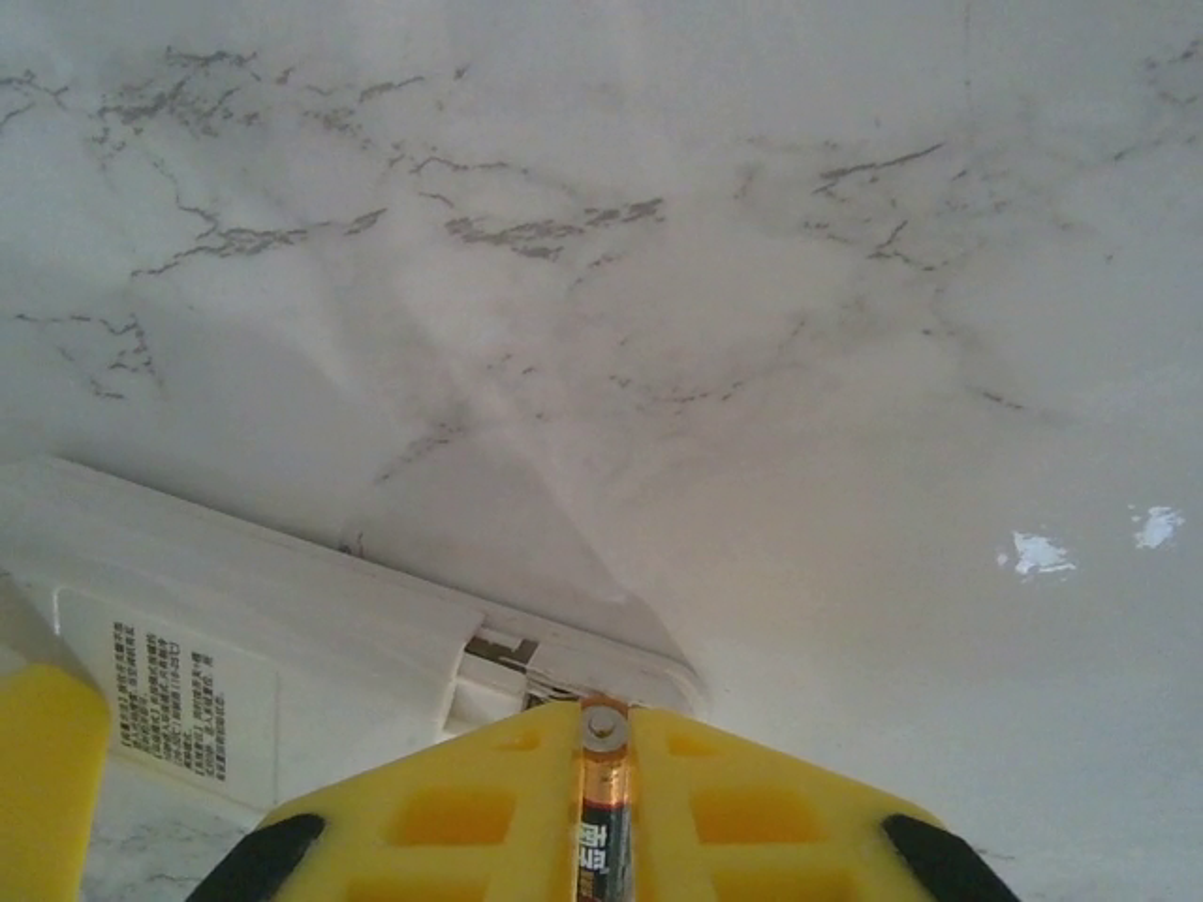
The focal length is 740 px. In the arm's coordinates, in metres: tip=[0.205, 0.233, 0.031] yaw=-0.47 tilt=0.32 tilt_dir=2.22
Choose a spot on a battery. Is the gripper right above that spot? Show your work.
Battery: at (604, 846)
Spot straight below the gripper: (641, 665)
Offset right in the picture: about 0.000 m
Offset up in the picture: about -0.019 m
Picture right, in the arm's axes = (cos(yaw), sin(yaw)) = (cos(-0.47), sin(-0.47)) = (0.892, -0.453)
Picture up, in the arm's axes = (-sin(yaw), cos(yaw)) = (0.453, 0.892)
Move = offset right * picture right + offset up * picture up = 0.000 * (0.892, -0.453) + (-0.019) * (0.453, 0.892) = (-0.009, -0.017) m
Target = tip + move = (0.205, 0.233) + (-0.009, -0.017) = (0.196, 0.216) m
Length of the move = sqrt((-0.009)^2 + (-0.017)^2) = 0.019 m
Lined up (within 0.02 m)? 0.019 < 0.02, so yes
